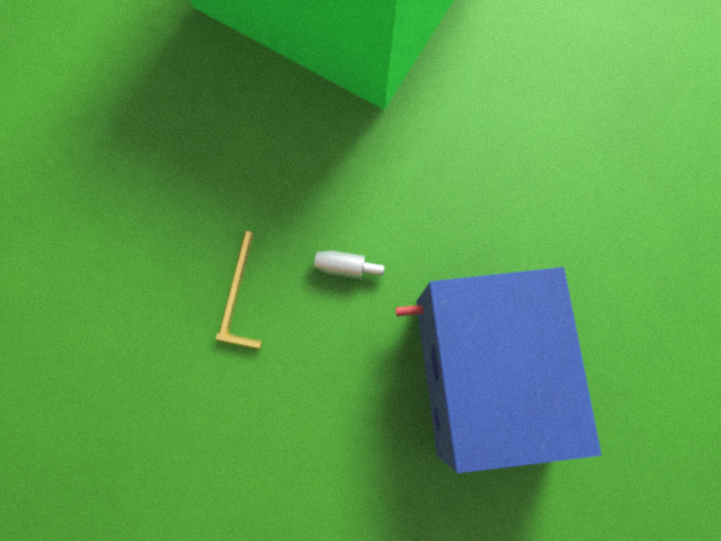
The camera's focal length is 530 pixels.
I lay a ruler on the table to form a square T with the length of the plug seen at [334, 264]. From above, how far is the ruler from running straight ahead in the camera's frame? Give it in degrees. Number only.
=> 9
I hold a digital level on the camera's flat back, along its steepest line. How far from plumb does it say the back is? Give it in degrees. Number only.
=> 77
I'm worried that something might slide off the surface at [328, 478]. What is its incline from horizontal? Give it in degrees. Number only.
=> 0
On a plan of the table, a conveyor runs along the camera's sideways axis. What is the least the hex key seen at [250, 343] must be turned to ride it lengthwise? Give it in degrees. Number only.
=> 79
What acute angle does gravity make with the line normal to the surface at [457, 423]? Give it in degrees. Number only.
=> 0
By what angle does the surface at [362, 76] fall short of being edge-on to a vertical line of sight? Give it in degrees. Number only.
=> 0
